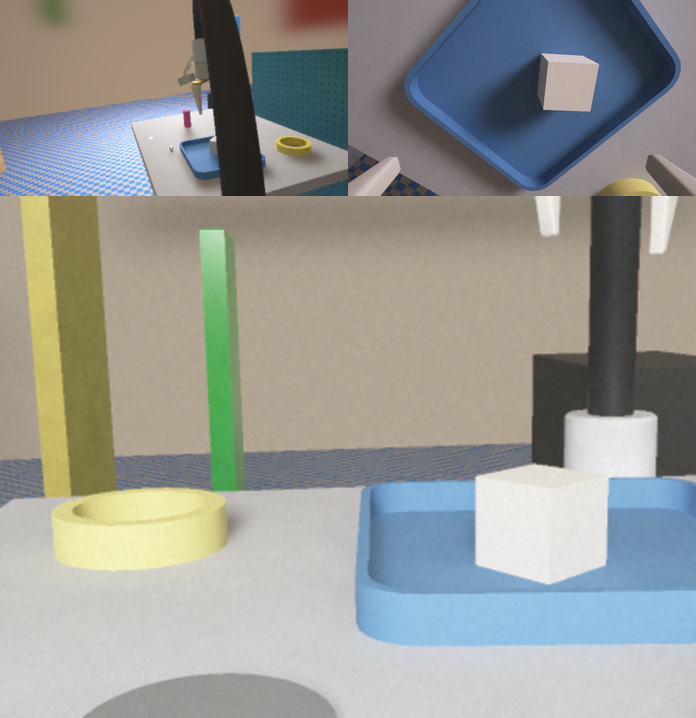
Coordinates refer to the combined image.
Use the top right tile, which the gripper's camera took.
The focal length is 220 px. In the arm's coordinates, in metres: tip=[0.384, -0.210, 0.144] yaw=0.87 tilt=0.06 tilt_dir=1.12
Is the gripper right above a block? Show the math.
Block: at (566, 82)
Where the gripper would land: (514, 72)
Offset right in the image ≈ 0.047 m
Offset up in the image ≈ 0.000 m
Image right, in the arm's axes = (cos(yaw), sin(yaw)) = (cos(0.87), sin(0.87)) = (0.645, 0.764)
Image up, in the arm's axes = (-sin(yaw), cos(yaw)) = (-0.764, 0.645)
Move = offset right × image right + offset up × image up = 0.047 × (0.645, 0.764) + 0.000 × (-0.764, 0.645) = (0.030, 0.036) m
Target = tip + move = (0.384, -0.210) + (0.030, 0.036) = (0.414, -0.174) m
Length of the move = √(0.030² + 0.036²) = 0.047 m
Lined up (within 0.02 m)? 0.047 ≥ 0.02, so no
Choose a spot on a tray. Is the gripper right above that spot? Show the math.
Tray: at (503, 79)
Where the gripper would land: (514, 72)
Offset right in the image ≈ -0.011 m
Offset up in the image ≈ -0.008 m
Image right, in the arm's axes = (cos(yaw), sin(yaw)) = (cos(0.87), sin(0.87)) = (0.645, 0.764)
Image up, in the arm's axes = (-sin(yaw), cos(yaw)) = (-0.764, 0.645)
Move = offset right × image right + offset up × image up = -0.011 × (0.645, 0.764) + (-0.008) × (-0.764, 0.645) = (-0.001, -0.014) m
Target = tip + move = (0.384, -0.210) + (-0.001, -0.014) = (0.383, -0.224) m
Length of the move = √((-0.001)² + (-0.014)²) = 0.014 m
Lined up (within 0.02 m)? 0.014 < 0.02, so yes
